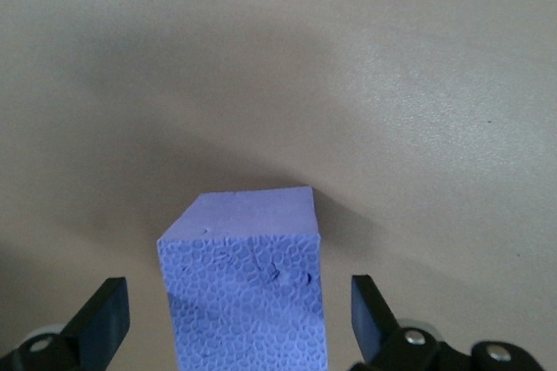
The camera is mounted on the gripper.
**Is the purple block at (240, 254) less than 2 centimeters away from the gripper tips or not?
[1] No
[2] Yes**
1

